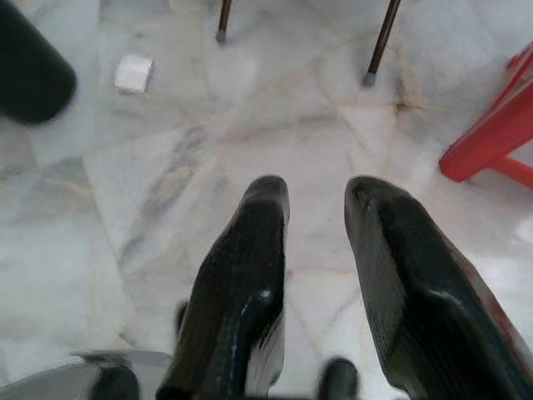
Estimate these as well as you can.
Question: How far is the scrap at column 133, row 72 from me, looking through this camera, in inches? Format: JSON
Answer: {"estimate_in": 35.7}

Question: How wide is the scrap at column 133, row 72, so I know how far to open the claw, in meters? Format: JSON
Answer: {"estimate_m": 0.100}

